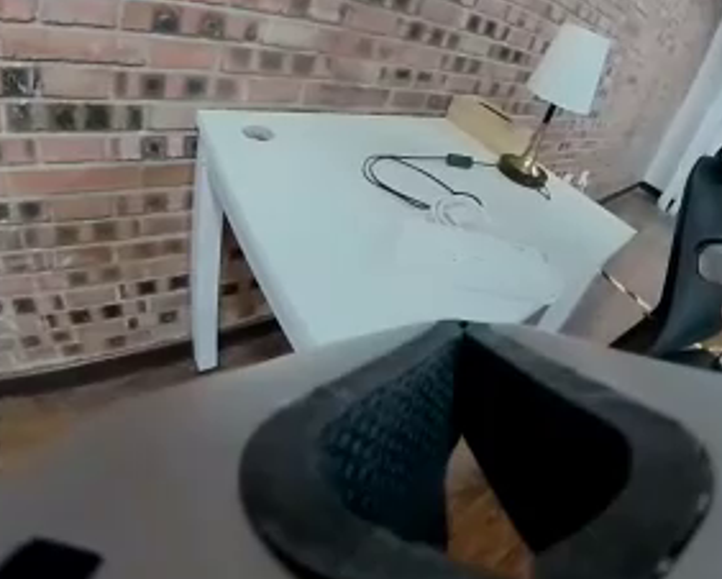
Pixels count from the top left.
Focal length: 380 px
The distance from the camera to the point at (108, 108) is 58.5 centimeters.
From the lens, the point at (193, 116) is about 67.3 centimeters away.
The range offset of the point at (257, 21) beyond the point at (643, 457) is 52.9 centimeters.
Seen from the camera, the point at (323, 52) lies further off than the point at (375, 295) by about 22.0 centimeters.
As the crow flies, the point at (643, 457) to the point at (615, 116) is 244.9 centimeters.
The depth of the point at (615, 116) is 177.9 centimeters.
